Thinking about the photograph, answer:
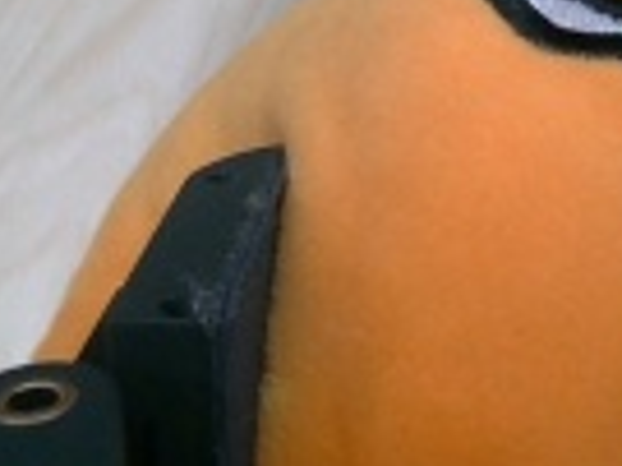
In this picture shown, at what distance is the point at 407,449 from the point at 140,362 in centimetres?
2.7

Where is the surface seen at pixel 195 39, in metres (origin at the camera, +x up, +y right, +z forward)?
(0.046, -0.027, 0.240)

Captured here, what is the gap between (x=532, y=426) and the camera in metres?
0.09

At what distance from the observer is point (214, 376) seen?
0.07m

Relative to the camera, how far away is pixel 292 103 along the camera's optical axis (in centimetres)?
11.7

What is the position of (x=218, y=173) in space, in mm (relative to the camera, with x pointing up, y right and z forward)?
(6, -9, 100)

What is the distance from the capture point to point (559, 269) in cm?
9.2

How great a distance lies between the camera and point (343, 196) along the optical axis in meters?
0.10

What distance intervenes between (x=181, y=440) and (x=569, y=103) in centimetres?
5.5

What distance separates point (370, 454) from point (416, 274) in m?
0.02

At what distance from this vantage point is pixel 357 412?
0.296ft

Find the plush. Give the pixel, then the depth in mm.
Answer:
(545, 343), 90 mm

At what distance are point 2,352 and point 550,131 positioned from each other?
140 millimetres

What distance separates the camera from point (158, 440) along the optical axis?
76 mm

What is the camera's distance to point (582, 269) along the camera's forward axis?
9.2 cm
